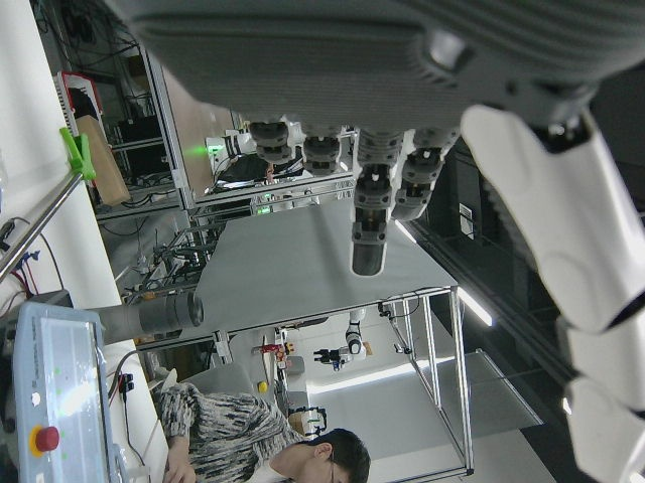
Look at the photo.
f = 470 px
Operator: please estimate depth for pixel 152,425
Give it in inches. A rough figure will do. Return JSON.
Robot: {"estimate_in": 48}
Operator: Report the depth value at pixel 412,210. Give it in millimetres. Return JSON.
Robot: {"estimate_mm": 243}
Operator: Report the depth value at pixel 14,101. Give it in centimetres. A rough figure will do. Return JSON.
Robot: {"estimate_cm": 86}
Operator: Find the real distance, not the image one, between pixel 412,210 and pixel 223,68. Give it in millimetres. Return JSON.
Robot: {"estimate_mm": 161}
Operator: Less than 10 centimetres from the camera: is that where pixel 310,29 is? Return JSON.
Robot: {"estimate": true}
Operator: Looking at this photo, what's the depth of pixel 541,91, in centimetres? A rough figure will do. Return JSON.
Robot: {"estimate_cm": 8}
